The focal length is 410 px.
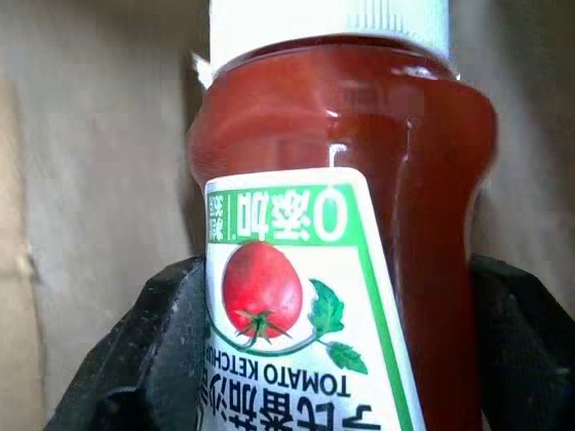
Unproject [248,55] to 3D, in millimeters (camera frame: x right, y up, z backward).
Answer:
(-7, 30, -78)

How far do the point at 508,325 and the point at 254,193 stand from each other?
5.1 centimetres

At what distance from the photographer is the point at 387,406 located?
62 mm

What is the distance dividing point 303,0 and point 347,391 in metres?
0.067

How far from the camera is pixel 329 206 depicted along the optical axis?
2.59 inches

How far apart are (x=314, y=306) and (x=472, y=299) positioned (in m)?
0.034

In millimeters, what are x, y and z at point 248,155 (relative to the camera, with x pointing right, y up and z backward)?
(-7, 11, -73)

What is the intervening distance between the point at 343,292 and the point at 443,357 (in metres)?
0.021

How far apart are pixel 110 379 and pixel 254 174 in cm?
4.0

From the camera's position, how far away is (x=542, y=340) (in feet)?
0.208

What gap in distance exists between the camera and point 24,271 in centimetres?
10.4

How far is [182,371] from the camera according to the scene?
7.4cm

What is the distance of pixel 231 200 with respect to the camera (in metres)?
0.075

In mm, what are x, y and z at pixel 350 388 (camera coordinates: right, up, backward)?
(10, -27, -63)

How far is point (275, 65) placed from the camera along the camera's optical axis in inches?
2.88

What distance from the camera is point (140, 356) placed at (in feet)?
0.209

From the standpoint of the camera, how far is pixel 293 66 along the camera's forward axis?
0.072 meters

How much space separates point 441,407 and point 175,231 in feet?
0.310
